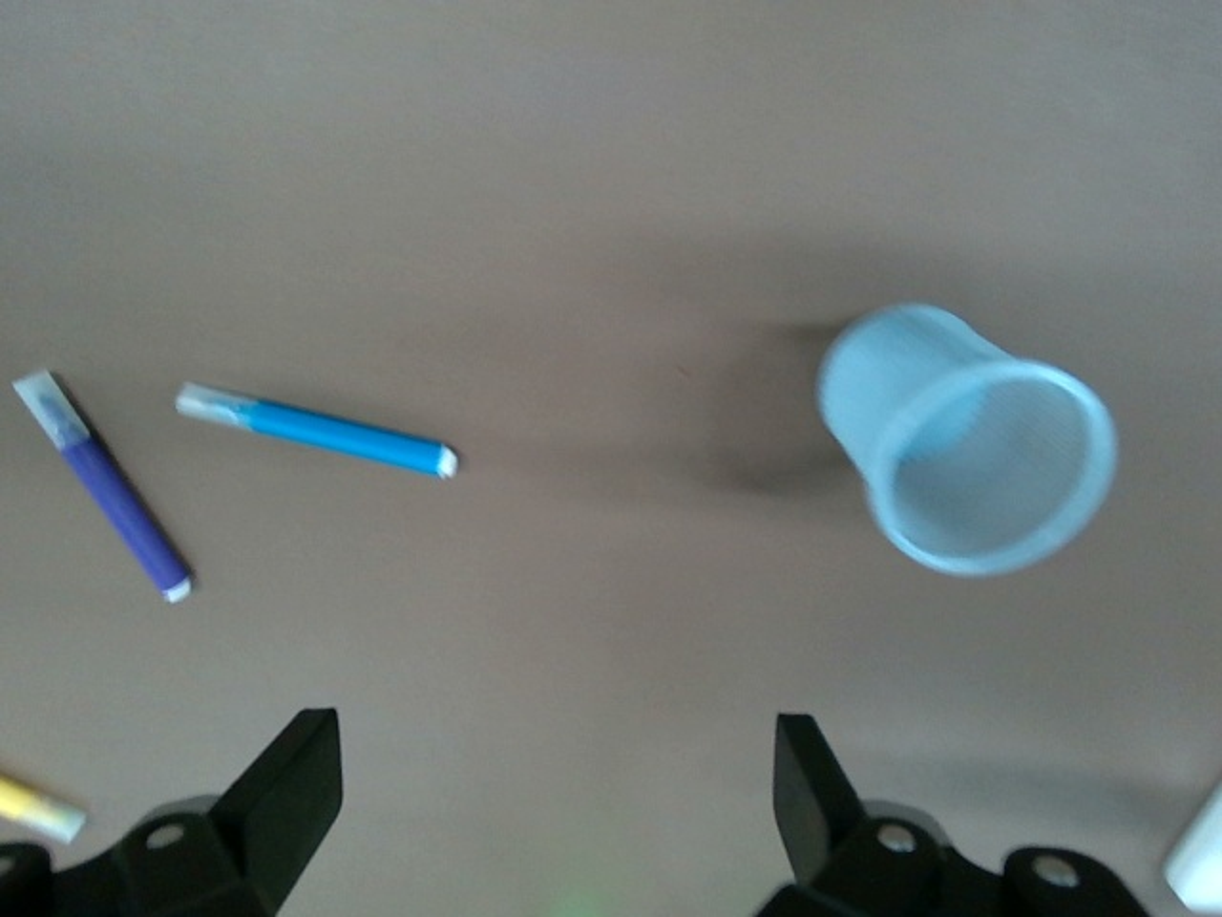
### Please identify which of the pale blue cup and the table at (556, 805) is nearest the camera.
the pale blue cup

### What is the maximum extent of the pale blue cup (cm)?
~12.9 cm

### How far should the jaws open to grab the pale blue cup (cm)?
~8.5 cm

